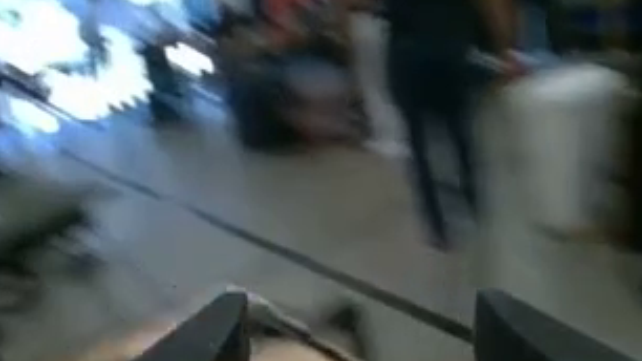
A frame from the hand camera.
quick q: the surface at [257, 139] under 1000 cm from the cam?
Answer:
yes
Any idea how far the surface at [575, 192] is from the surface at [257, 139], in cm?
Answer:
About 280.0 cm apart.
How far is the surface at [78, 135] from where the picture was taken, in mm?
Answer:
Somewhere near 5006 mm.
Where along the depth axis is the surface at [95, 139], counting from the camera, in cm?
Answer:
Roughly 503.8 cm.
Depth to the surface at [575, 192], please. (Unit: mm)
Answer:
2895 mm from the camera.
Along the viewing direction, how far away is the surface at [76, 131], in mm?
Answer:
It's 5022 mm away.
